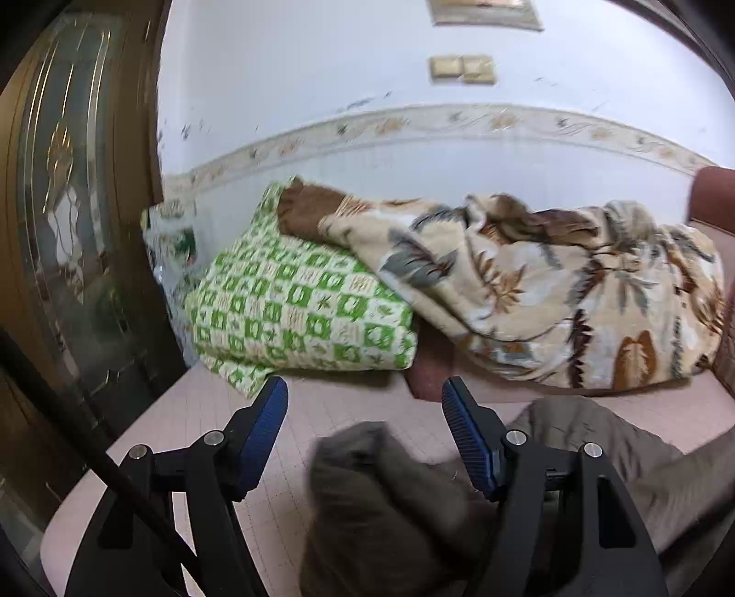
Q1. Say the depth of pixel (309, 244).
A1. Roughly 0.543 meters

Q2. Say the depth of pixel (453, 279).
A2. Roughly 0.455 meters

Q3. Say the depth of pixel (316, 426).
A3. Roughly 0.441 meters

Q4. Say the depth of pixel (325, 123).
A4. Roughly 0.662 meters

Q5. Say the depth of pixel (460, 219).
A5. Roughly 0.562 meters

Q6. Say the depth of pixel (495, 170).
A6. Roughly 0.600 meters

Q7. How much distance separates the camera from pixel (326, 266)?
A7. Roughly 0.478 meters

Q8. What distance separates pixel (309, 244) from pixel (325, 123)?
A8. Roughly 0.403 meters

